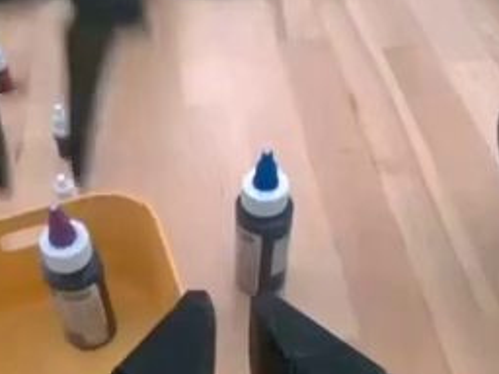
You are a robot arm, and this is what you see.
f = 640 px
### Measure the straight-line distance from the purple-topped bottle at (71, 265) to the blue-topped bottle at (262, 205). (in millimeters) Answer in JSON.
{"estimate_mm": 113}

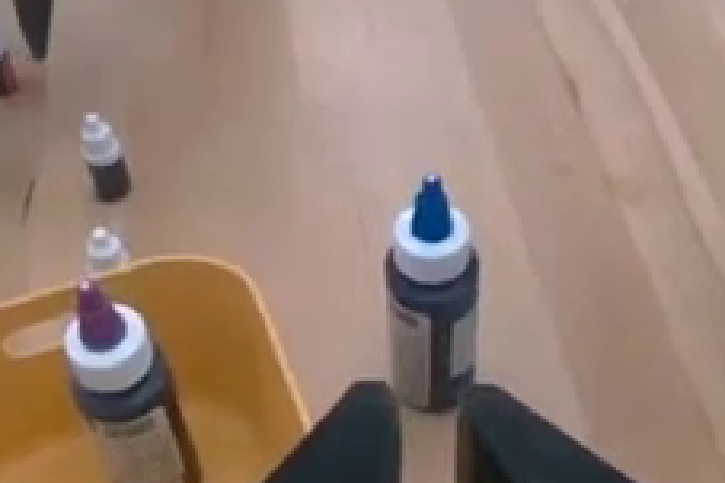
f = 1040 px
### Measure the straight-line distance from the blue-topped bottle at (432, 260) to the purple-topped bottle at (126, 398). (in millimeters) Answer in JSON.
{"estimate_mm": 115}

